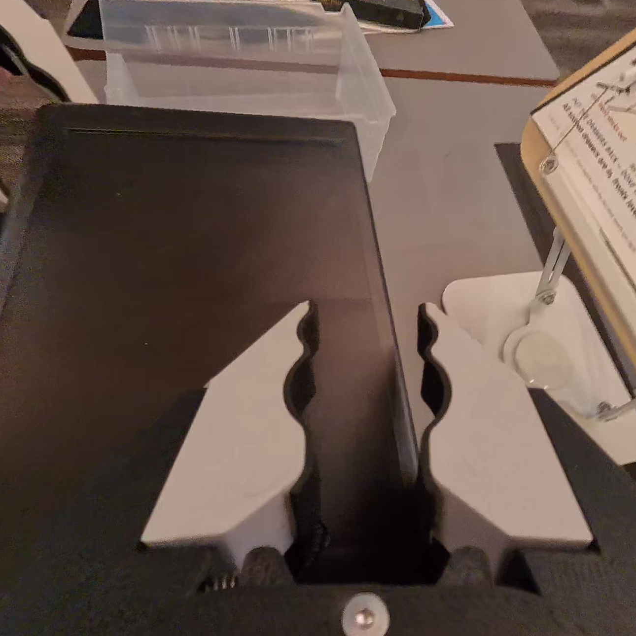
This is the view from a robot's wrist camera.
Question: Can you tell if the spot at (233,630) is more than 0.9 inches away from the camera?
Answer: yes

Question: Depth estimate for the spot at (275,110), please. Report lengths in inches. Leave out the unit.
Answer: 22.7

Question: How far away from the viewer does the spot at (31,487) sit? Report lengths in inches. Leave out the unit.
Answer: 5.2

Question: Find the distance between the spot at (12,377) and the spot at (481,51). Report lengths in inches. Leave out the unit.
Answer: 31.9

Question: distance camera the spot at (565,496)
Report lengths in inches. Leave out the unit.
Answer: 2.4

Question: checking depth order, the spot at (80,224) or the spot at (481,51) nearer the camera?
Answer: spot at (80,224)

Question: Tell me the distance from the camera to the spot at (12,377). Report lengths in inches. Leave out the unit.
Answer: 6.0

